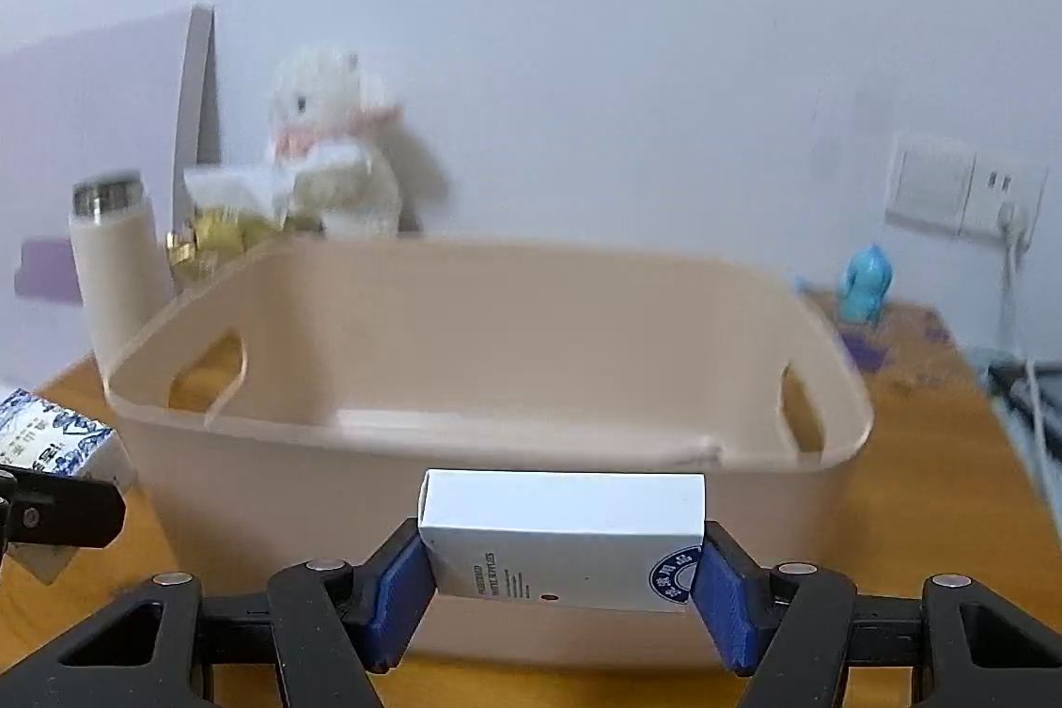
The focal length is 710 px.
- The white box at (508, 536): which way does the blue figurine have to move to get there, right or left?
- Left.
- So to get the blue figurine to the white box at (508, 536), are we moving it closer to the camera or farther from the camera?
- Closer.
